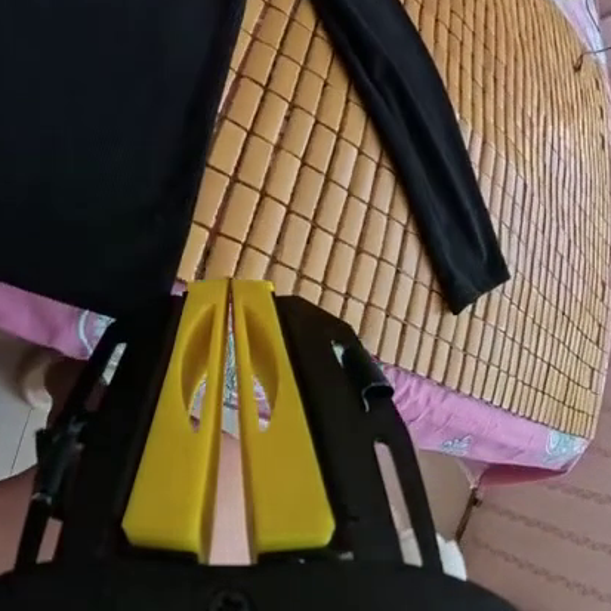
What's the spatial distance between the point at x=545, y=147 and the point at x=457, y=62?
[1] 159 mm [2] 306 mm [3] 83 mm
[2]
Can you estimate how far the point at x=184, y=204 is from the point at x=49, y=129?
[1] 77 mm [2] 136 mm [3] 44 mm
[2]
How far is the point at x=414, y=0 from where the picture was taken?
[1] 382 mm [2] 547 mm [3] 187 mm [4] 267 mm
[2]
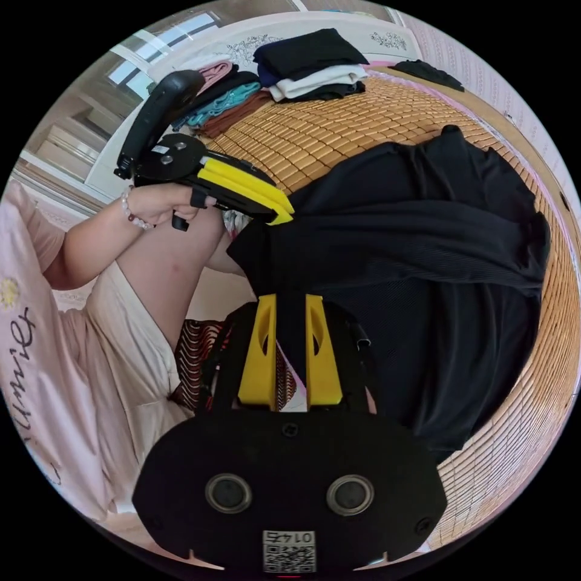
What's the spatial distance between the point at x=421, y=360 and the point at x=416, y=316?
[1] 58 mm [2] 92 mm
[1]
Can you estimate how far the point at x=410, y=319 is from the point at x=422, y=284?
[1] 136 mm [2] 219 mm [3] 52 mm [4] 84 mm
[3]
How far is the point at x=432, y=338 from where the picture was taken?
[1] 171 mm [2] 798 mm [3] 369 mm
[1]
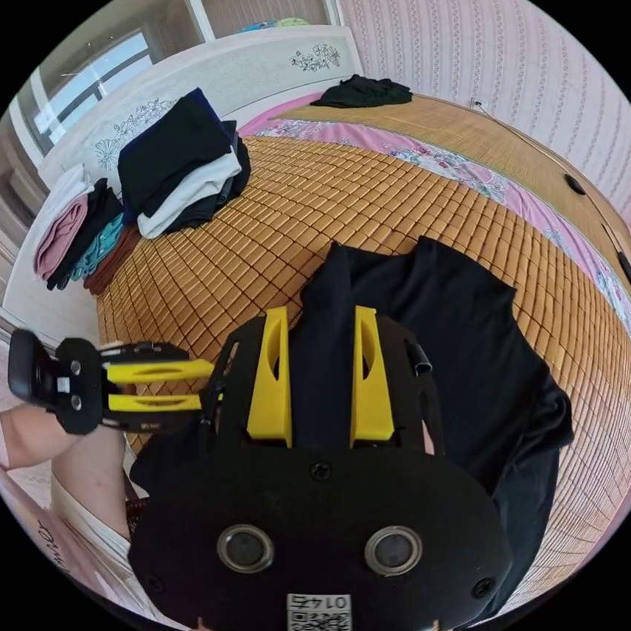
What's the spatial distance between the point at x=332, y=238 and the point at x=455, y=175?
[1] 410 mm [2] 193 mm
[1]
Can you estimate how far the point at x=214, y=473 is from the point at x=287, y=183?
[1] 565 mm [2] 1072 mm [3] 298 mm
[1]
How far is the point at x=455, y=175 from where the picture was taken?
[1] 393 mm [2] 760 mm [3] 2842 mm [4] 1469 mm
[1]
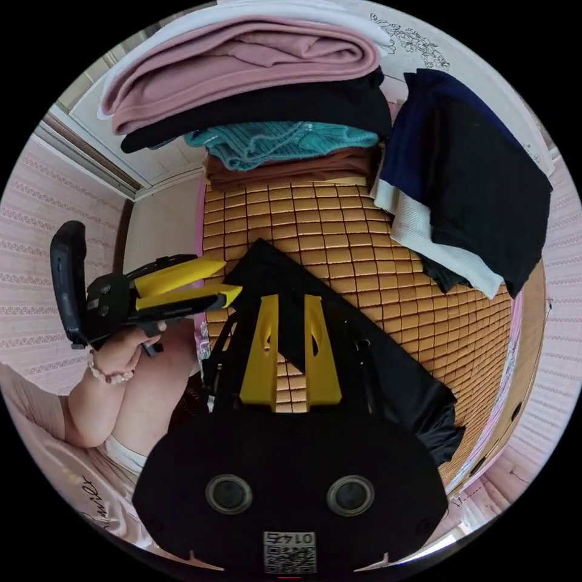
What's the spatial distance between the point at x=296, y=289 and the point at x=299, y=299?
18 mm
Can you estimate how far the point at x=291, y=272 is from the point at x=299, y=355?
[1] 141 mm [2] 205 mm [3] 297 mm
[1]
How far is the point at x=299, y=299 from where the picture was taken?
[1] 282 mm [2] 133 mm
[1]
